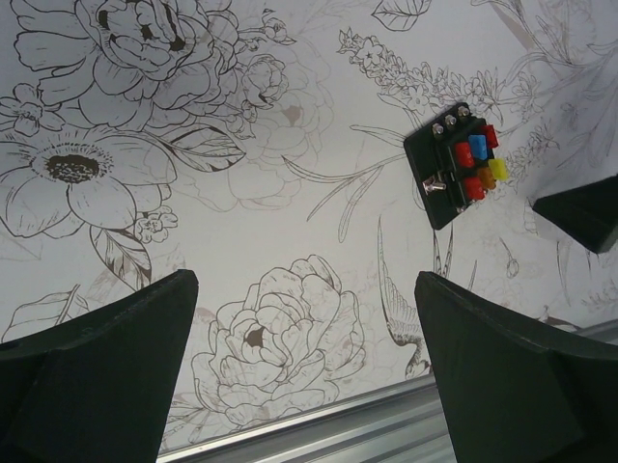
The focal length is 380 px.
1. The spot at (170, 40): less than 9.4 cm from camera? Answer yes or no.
no
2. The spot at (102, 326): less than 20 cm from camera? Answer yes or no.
yes
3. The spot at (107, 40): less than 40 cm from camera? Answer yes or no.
yes
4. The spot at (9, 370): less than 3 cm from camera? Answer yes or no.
no
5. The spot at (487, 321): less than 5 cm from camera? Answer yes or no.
no
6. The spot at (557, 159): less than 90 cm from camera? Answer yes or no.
yes
